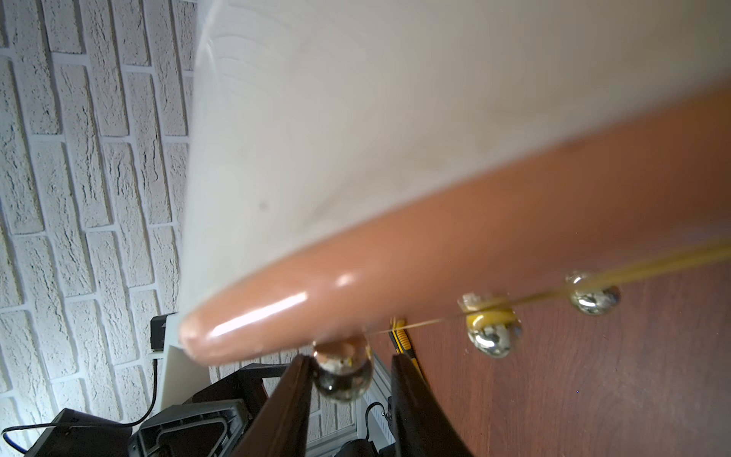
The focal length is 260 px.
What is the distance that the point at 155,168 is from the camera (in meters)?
0.495

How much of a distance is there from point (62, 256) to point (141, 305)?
0.147 meters

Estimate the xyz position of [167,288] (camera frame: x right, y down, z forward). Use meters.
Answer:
(-0.383, 0.122, 0.527)

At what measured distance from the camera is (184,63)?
49.4cm

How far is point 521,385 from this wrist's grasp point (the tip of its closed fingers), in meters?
0.247

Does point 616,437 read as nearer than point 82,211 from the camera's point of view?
Yes

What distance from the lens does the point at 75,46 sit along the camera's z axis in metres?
0.431

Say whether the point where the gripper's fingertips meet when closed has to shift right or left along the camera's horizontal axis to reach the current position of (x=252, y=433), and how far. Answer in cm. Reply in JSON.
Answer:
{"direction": "left", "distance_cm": 2.4}

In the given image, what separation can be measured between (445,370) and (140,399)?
2.011 ft

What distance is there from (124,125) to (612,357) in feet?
2.354

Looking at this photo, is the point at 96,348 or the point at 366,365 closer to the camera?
the point at 366,365

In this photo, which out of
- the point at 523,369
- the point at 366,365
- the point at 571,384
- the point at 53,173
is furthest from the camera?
the point at 53,173

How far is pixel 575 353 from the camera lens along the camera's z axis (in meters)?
0.205

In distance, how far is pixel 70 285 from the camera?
0.465 m

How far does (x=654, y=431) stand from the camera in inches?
6.60

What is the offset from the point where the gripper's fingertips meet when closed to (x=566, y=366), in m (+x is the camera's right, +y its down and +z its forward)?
(0.176, 0.059, 0.118)

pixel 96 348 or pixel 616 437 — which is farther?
pixel 96 348

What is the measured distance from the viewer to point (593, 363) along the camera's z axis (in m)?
0.195

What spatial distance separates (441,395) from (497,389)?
0.365 feet

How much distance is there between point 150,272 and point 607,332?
67.4 cm

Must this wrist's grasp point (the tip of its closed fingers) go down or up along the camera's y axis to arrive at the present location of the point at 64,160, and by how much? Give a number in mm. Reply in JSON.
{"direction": "up", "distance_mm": 154}

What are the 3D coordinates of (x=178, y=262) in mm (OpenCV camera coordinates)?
(-363, 72, 529)

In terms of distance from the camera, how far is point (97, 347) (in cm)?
49.2

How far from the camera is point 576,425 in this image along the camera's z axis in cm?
21.0

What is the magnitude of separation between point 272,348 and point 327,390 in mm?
24

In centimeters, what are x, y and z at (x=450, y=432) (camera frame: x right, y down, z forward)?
(2.4, 4.8, 6.3)

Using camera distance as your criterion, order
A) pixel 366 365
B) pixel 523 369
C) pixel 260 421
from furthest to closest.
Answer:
pixel 523 369 > pixel 366 365 > pixel 260 421
